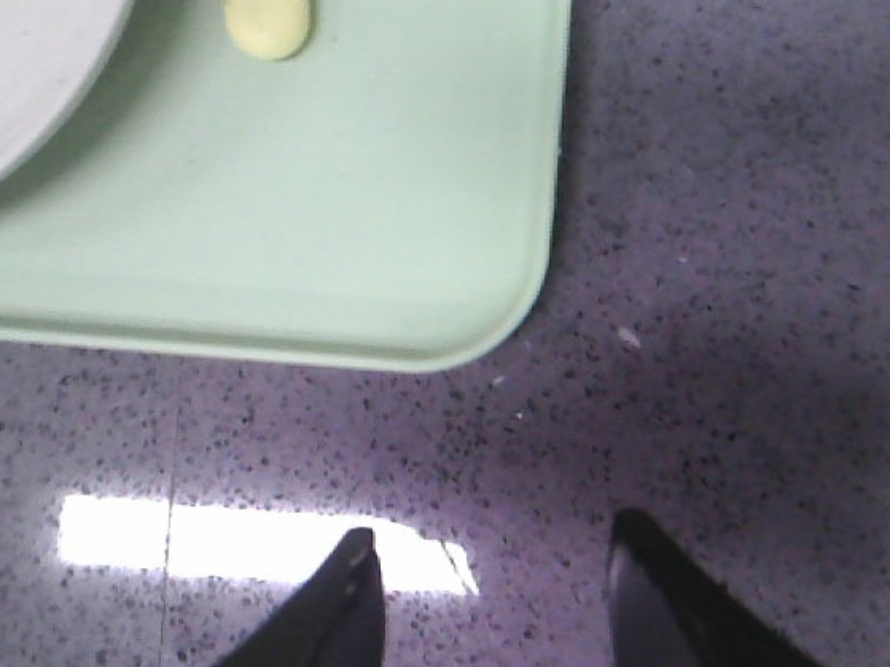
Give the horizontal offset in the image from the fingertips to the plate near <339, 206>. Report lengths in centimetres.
4.5 centimetres left, more or less.
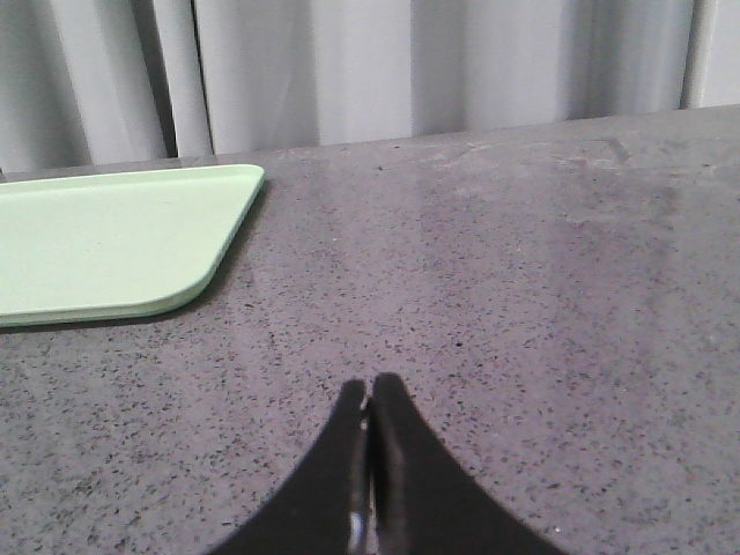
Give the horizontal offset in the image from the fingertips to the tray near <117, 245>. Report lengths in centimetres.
18.7 centimetres left, more or less.
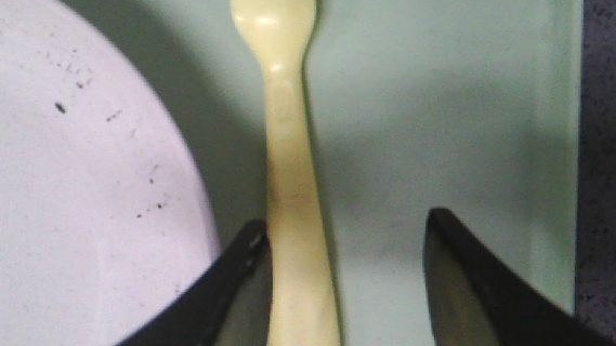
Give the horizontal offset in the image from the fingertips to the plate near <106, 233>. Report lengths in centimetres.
7.5 centimetres left, more or less.
